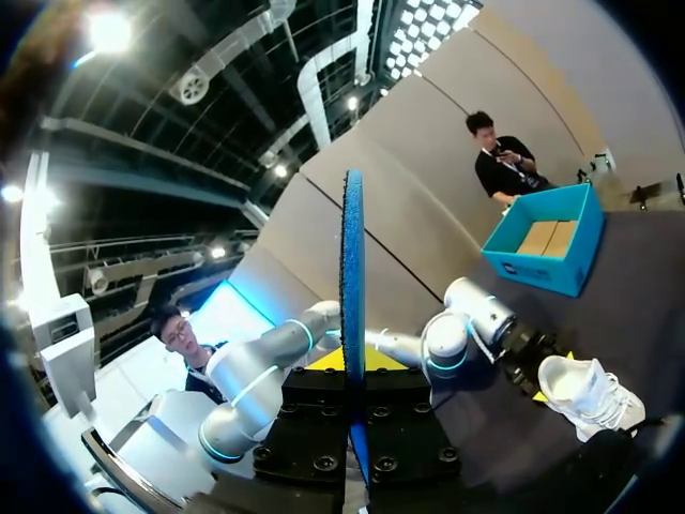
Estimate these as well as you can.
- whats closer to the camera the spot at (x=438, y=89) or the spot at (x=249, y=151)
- the spot at (x=438, y=89)
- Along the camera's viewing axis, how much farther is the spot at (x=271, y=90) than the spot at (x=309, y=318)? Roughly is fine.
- 3.0 metres
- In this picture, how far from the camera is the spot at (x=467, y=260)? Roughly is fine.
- 1.9 metres
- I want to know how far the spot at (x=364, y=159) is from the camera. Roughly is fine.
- 1.7 metres
